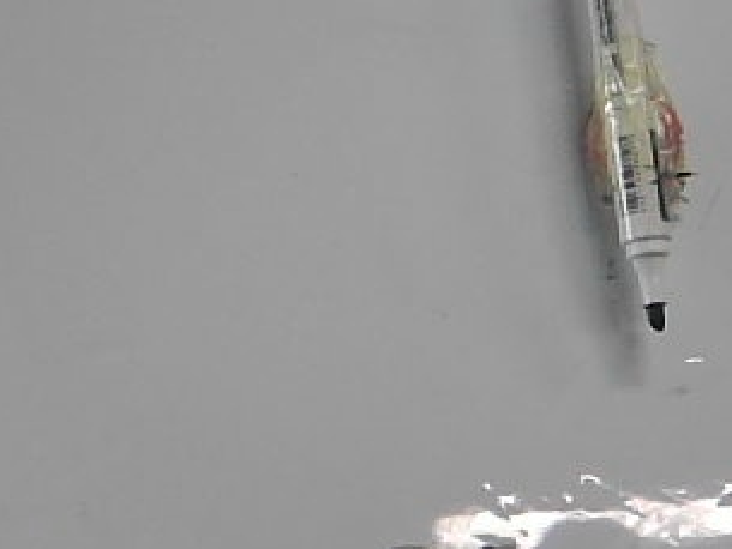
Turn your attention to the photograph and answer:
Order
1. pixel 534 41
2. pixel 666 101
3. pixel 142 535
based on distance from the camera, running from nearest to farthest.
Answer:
pixel 142 535 → pixel 666 101 → pixel 534 41

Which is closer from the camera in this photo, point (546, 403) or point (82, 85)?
point (546, 403)

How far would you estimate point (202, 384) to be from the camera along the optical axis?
13.43 inches

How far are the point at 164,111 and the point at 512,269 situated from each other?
0.116 meters

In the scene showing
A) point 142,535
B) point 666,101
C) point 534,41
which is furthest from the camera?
point 534,41

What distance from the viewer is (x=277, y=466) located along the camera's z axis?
334 millimetres

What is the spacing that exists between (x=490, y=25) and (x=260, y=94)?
76 mm

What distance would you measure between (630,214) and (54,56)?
7.11 inches

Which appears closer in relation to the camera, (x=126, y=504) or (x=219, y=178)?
(x=126, y=504)

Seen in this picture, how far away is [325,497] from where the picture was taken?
33.2 centimetres

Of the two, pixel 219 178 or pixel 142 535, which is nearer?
pixel 142 535

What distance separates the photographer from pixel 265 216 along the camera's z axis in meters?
0.356

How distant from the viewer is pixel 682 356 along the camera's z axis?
1.124 ft

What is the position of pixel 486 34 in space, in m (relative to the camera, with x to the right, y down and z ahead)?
(0.038, -0.076, 0.373)

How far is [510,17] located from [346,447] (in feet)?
0.478

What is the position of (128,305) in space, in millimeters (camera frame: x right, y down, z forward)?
(-68, 9, 348)

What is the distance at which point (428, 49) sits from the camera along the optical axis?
0.372 meters

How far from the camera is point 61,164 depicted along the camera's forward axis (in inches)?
14.21

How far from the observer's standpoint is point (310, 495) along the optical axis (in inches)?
13.07

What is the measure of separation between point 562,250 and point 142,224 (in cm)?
12.5

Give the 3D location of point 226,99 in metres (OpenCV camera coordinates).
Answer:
(-0.042, -0.053, 0.367)

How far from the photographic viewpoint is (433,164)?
0.361 m

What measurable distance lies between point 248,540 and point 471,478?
0.064 m
